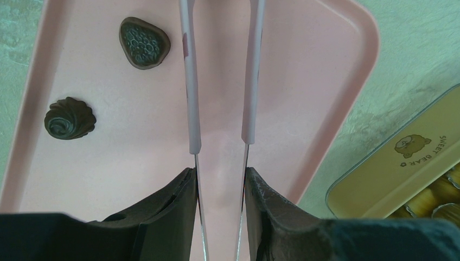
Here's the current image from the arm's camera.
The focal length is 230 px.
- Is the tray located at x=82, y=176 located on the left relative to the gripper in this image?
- Yes.
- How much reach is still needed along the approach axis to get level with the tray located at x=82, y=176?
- 0.014 m in the pointing direction.
